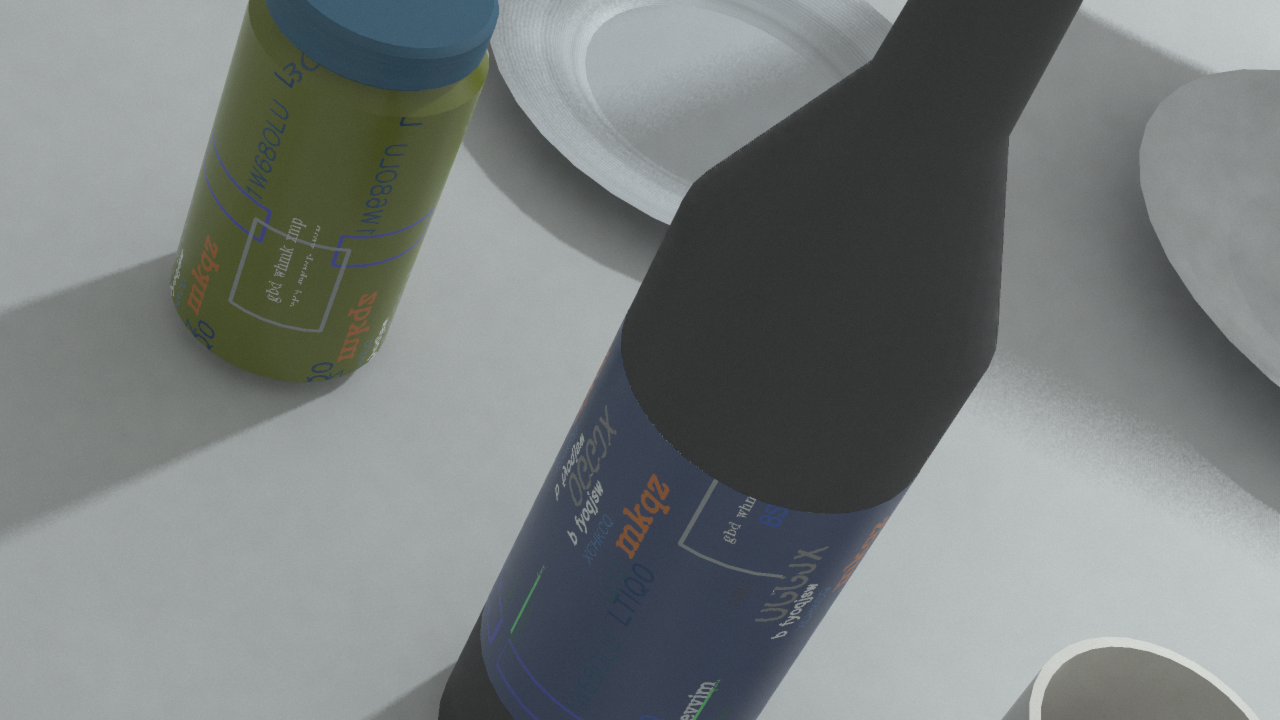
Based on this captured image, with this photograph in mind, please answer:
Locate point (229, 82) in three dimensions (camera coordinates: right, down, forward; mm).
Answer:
(-112, -76, 625)

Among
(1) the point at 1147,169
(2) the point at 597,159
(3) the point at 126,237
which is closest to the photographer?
(3) the point at 126,237

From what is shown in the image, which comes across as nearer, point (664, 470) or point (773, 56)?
point (664, 470)

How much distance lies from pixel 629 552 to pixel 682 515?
0.83 inches

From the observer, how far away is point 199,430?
2.148 feet

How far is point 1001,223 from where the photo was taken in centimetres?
47.7

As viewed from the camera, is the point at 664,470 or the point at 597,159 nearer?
the point at 664,470

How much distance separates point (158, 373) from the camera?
664 millimetres

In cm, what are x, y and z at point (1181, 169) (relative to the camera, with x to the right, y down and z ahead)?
(21.1, -7.4, 89.2)

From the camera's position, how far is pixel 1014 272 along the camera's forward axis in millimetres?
837

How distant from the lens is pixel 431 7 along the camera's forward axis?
60.4 cm

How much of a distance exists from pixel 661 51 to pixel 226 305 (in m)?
0.251

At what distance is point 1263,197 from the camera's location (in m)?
0.920

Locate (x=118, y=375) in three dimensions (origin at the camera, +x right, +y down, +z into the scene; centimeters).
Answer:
(-15.0, 0.4, 65.8)

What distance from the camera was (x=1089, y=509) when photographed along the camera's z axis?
2.501ft

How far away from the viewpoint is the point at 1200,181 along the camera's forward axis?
0.899m

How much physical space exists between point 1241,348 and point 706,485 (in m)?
0.371

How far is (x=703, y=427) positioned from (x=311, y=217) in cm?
17.7

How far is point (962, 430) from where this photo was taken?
76.8cm

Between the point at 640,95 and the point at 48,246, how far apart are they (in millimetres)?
235

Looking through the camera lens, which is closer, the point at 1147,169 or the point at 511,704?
the point at 511,704

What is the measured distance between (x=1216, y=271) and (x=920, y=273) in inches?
17.06

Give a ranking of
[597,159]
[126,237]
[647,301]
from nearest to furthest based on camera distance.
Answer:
[647,301] → [126,237] → [597,159]
